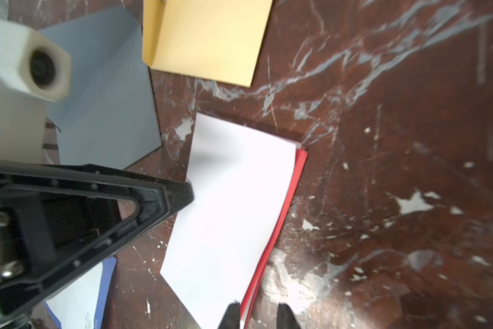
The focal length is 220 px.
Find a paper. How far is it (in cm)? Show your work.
Position in the image: (240, 166)
Edges: (194, 318), (249, 128)
Size in the image = √((249 − 194)² + (318 − 128)²) = 198 px
True size ≈ 14.0 cm
Depth = focal length × true size ÷ size in the image = 220 × 14.0 ÷ 198 = 15.6 cm
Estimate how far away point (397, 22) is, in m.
0.099
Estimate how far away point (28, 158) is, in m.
0.139
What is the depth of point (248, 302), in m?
0.142
